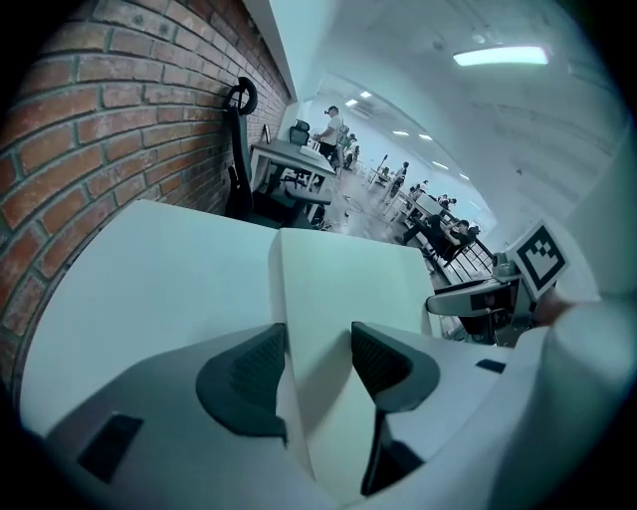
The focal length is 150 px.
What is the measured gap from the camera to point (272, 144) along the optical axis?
1366 millimetres

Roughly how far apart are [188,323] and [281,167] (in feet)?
3.800

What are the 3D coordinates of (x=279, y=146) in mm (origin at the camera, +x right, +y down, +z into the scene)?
(-410, -1137, 1404)

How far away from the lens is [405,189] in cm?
357.8

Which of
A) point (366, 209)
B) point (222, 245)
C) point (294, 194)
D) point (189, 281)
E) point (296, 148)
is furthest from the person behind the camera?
point (366, 209)

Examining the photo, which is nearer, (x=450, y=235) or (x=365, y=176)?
(x=450, y=235)

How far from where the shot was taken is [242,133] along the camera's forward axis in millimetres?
485

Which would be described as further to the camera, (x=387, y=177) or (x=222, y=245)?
(x=387, y=177)

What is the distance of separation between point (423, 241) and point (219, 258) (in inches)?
155.82

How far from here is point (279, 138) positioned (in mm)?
2093

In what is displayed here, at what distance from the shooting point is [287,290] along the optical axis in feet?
0.335

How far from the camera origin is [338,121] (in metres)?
2.320

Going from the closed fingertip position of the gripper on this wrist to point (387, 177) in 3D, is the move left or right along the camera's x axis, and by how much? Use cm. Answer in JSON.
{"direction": "right", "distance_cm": 230.8}

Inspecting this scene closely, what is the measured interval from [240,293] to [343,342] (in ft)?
0.700

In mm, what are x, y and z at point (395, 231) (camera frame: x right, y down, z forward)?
(1760, -472, 3154)

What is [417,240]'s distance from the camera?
3.250 m

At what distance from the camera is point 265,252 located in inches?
13.04

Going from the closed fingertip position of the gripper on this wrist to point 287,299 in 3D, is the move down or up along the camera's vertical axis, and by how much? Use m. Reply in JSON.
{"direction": "up", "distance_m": 0.021}

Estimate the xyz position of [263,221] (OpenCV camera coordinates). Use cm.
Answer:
(-33.5, -19.2, 89.5)

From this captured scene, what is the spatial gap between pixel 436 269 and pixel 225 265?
3.502m

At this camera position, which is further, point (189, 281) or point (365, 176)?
point (365, 176)

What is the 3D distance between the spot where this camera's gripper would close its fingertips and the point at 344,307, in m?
0.017

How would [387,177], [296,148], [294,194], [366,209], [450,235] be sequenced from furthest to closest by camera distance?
[387,177] > [366,209] > [450,235] > [296,148] > [294,194]

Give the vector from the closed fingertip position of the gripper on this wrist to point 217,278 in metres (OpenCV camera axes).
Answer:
(-0.190, -0.006, 0.135)

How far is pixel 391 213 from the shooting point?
3841mm

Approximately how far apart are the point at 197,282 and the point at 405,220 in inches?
178.08

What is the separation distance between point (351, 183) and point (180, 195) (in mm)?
4808
